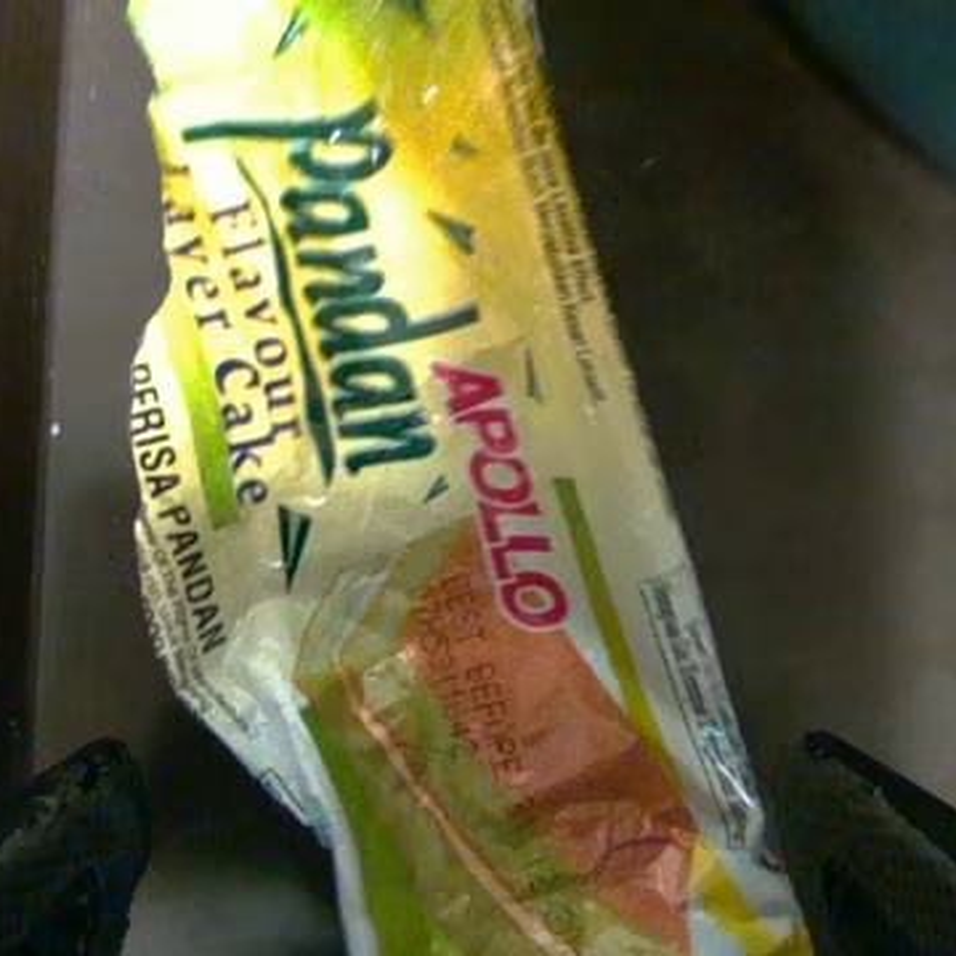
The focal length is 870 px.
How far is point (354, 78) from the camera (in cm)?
8.5
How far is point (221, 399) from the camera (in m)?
0.085
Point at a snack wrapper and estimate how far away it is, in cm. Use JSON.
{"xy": [428, 622], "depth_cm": 8.4}
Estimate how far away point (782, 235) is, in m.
0.109
